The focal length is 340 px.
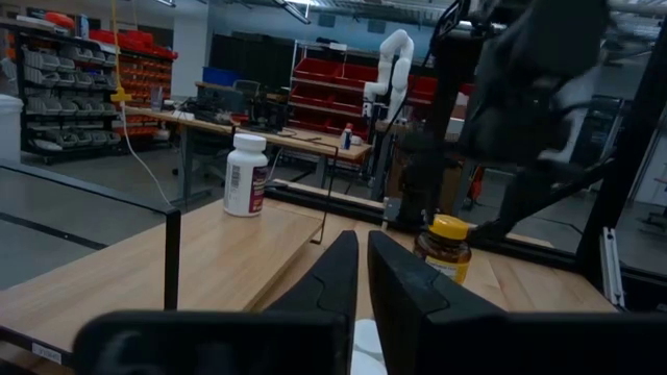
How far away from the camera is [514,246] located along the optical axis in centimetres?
75.0

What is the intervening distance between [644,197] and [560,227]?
146.9cm

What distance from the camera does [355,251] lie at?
0.089 m

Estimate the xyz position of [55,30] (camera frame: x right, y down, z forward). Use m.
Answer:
(-2.725, -1.561, 3.251)

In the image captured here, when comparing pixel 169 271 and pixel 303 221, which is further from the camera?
pixel 303 221

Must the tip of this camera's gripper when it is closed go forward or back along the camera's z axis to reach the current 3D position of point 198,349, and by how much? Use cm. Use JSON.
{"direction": "back", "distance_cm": 7.5}

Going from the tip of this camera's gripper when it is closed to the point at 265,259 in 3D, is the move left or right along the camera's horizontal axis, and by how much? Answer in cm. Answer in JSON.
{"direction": "left", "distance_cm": 10.2}

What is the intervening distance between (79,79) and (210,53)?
156.4 centimetres

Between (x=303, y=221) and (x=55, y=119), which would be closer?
(x=303, y=221)

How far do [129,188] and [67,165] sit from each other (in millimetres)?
917

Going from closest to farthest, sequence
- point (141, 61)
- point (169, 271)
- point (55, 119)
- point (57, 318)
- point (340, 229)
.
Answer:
point (169, 271) → point (57, 318) → point (340, 229) → point (55, 119) → point (141, 61)

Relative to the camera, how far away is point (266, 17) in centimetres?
459.2

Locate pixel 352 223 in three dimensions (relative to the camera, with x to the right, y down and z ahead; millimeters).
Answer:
(38, 73, 758)

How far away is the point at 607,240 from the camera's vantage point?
2.106 ft

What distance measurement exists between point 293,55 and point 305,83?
3.001 feet

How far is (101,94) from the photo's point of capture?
3.860 meters

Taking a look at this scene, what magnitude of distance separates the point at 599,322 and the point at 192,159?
3.407 meters

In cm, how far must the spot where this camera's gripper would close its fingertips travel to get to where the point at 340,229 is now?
60.2

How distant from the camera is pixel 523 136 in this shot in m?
0.303

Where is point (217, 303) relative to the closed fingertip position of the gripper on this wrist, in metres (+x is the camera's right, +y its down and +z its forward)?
(-0.128, 0.093, 0.225)

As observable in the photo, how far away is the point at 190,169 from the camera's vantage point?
2.883m

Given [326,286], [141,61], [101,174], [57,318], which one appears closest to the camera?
[326,286]

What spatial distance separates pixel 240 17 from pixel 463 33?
4.826 meters

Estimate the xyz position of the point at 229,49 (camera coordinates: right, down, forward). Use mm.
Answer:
(-1411, -1883, 4465)

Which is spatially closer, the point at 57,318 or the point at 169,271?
the point at 169,271

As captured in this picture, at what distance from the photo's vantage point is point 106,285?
1.080 ft

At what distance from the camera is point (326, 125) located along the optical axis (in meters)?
3.609
